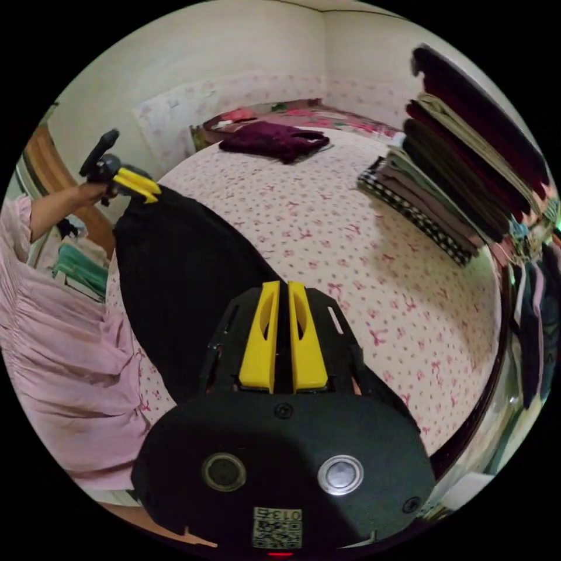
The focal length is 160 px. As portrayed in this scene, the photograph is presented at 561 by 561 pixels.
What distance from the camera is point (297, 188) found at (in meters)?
0.481

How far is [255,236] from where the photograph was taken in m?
0.404

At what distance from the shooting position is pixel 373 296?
1.053 feet

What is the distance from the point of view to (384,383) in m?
0.246

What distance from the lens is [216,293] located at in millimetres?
330

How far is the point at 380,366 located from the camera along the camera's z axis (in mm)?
262

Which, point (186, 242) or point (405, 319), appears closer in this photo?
point (405, 319)

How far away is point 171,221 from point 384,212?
665 millimetres

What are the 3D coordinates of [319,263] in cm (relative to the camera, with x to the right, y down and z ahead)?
(9.1, -4.7, 36.1)

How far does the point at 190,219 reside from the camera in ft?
1.398

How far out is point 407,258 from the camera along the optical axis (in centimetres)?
35.4

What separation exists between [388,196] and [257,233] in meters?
0.432

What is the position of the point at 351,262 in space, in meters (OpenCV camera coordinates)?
(0.167, -0.053, 0.358)

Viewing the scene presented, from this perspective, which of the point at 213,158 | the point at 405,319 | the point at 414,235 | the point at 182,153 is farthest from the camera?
the point at 182,153

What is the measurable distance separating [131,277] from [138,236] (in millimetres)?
164

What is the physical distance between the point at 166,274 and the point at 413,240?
0.679 meters

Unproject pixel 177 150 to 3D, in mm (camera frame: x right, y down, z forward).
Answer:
(-1295, -1712, 1451)

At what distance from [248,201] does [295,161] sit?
0.313m

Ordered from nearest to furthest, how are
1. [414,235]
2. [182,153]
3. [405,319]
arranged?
[405,319] < [414,235] < [182,153]

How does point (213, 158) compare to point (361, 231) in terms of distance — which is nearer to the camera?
point (361, 231)

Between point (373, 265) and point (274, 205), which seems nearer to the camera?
point (373, 265)

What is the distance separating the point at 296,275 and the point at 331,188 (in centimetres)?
34.9

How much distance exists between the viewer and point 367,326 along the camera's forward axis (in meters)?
0.297
